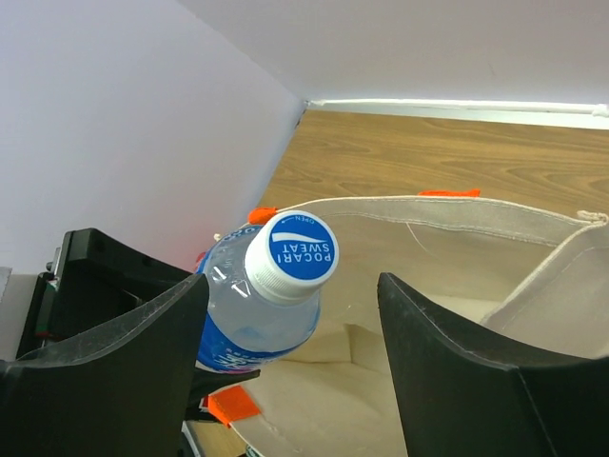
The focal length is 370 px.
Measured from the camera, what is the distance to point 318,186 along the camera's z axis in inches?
28.71

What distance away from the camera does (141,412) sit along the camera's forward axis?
87 mm

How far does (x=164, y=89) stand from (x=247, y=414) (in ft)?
2.129

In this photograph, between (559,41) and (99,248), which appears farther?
(559,41)

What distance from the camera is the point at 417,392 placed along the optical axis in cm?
9.4

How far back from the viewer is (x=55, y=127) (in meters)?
0.655

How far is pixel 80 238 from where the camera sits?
0.211 meters

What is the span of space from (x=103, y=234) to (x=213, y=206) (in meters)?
0.654

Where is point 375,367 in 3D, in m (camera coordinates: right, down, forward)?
(0.090, 0.180, 0.492)

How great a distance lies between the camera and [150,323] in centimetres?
9.4

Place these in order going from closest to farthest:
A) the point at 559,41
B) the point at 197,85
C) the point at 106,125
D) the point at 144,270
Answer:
1. the point at 144,270
2. the point at 559,41
3. the point at 106,125
4. the point at 197,85

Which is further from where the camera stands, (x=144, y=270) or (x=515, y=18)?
(x=515, y=18)

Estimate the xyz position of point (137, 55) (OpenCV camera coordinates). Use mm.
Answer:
(-319, -328, 695)

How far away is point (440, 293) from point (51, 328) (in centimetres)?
40.7

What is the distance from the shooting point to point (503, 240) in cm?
21.5

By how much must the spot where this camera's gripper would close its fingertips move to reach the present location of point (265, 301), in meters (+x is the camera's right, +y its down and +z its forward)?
(-0.009, 0.007, -0.007)

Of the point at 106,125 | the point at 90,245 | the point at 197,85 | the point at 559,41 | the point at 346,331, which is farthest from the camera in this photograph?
the point at 197,85

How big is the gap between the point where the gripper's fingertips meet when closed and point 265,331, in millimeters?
24

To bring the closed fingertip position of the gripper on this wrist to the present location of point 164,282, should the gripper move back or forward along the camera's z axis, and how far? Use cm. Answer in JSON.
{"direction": "forward", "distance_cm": 9.2}

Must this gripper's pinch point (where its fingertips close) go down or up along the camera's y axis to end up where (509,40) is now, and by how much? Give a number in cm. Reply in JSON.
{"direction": "up", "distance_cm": 22.7}

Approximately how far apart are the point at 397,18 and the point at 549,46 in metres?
0.175

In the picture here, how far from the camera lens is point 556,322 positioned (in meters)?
0.213

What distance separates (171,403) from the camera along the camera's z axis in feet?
0.347

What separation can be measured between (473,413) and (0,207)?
2.662 ft

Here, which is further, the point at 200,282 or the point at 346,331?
the point at 346,331

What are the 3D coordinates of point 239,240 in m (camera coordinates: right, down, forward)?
(-0.030, 0.004, 0.166)

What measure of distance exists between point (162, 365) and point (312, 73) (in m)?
0.734
